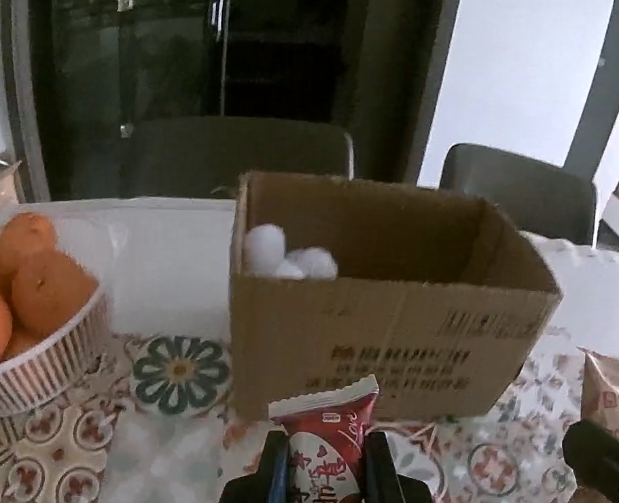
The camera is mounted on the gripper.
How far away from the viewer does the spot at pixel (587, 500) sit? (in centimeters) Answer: Seen from the camera, the spot at pixel (587, 500) lies at a depth of 10.3 cm.
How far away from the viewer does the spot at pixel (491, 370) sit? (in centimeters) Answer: Seen from the camera, the spot at pixel (491, 370) lies at a depth of 29.9 cm.
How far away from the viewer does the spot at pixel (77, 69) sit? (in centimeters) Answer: Seen from the camera, the spot at pixel (77, 69) lies at a depth of 131.9 cm.
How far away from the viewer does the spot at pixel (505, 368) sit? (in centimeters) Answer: Seen from the camera, the spot at pixel (505, 368) lies at a depth of 29.9 cm.
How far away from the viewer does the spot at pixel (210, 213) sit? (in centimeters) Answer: Seen from the camera, the spot at pixel (210, 213) lies at a depth of 60.3 cm.
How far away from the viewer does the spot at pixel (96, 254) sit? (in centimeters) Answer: Seen from the camera, the spot at pixel (96, 254) lies at a depth of 41.8 cm.
